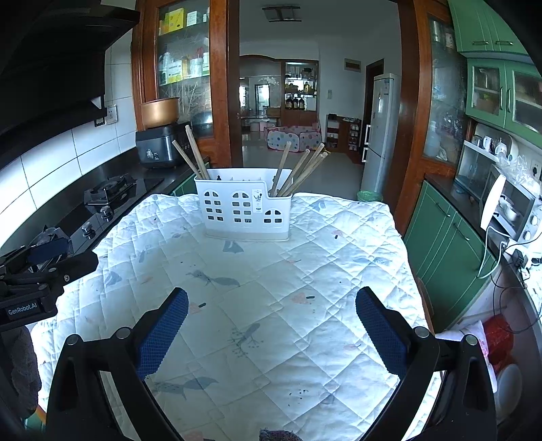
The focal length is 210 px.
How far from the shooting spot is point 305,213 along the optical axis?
53.8 centimetres

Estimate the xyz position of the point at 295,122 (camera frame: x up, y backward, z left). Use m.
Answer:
(2.537, -4.404, -0.595)

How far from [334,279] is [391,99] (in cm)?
186.7

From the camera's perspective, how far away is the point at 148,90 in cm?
93.5

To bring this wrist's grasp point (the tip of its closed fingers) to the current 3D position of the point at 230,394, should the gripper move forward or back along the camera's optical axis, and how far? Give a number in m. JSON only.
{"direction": "forward", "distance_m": 0.073}

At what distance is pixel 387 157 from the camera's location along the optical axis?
66.19 inches

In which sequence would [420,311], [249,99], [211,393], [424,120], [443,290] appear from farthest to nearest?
[249,99], [424,120], [443,290], [420,311], [211,393]

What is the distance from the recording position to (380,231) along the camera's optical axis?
0.46 metres

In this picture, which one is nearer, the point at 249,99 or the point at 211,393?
the point at 211,393

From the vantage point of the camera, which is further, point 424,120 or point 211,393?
point 424,120

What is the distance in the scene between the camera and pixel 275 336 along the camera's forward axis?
0.910ft

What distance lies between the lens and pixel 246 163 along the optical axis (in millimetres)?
3274

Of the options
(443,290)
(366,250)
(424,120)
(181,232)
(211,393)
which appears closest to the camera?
(211,393)

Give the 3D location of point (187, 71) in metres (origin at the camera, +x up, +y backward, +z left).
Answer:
(0.954, -0.908, 0.496)

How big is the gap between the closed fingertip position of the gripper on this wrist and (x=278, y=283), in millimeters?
240

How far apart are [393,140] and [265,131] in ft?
10.53

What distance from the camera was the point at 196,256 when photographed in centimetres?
41.6

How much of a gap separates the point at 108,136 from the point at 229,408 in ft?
4.42

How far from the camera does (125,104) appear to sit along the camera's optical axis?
0.90m

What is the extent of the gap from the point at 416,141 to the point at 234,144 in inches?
44.56

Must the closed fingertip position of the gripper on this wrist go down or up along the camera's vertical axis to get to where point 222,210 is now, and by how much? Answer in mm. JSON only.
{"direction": "up", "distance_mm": 78}

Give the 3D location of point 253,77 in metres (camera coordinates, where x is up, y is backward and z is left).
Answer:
(3.696, -4.047, 0.393)

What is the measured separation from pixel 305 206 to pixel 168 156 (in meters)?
0.77

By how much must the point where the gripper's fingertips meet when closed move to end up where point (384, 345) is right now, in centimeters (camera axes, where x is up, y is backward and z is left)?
(-1.3, 5.9, -4.8)

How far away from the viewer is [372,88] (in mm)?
3011

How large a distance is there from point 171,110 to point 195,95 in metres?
0.24

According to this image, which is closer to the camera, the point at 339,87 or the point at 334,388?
the point at 334,388
